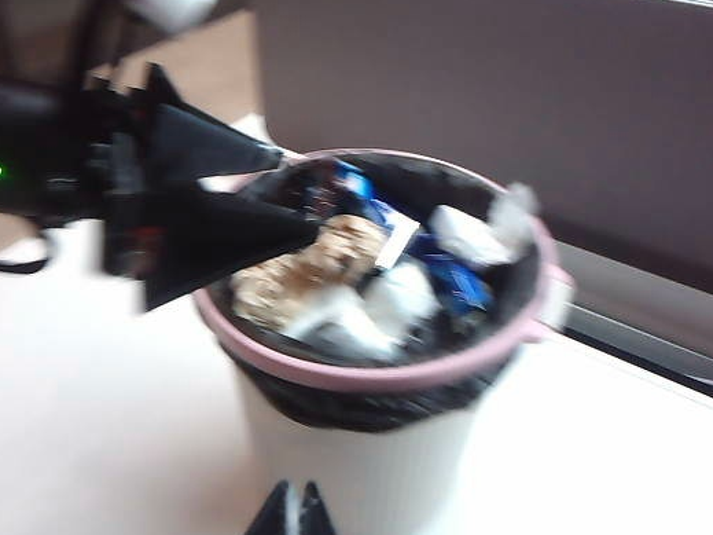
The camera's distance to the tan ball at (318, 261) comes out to 0.407 m.
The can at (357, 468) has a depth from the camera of 0.430 m.
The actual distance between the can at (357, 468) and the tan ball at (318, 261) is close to 0.144 m.
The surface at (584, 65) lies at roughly 0.670 m from the camera.
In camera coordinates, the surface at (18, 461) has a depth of 0.598 m.
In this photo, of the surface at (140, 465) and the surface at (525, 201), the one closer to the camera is the surface at (525, 201).
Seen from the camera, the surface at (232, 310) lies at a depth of 0.378 m.
